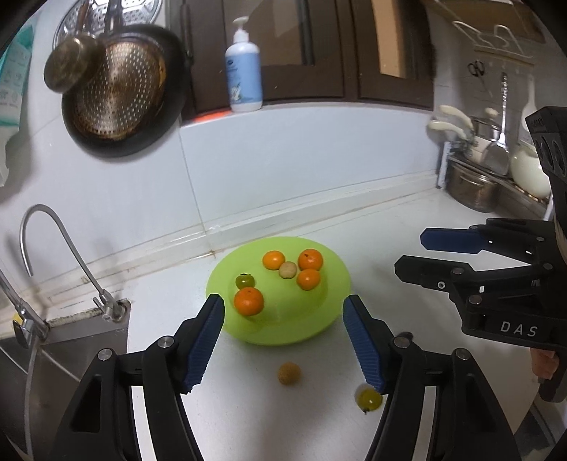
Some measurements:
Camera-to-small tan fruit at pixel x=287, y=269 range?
Roughly 13.5 inches

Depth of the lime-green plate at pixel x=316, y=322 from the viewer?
Roughly 10.7 inches

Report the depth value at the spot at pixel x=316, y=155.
Roughly 17.0 inches

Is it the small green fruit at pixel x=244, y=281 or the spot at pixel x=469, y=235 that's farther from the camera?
The small green fruit at pixel x=244, y=281

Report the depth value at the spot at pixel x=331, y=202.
Roughly 19.2 inches

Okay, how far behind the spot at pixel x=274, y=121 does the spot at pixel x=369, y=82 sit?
Roughly 3.3 inches

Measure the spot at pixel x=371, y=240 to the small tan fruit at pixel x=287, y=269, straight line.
Roughly 7.5 inches

